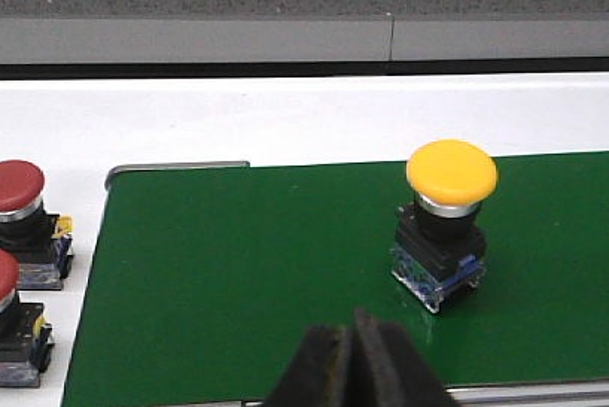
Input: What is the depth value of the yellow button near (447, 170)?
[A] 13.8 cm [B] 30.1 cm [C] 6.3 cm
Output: B
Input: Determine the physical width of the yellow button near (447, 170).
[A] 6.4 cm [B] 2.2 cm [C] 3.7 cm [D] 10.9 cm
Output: C
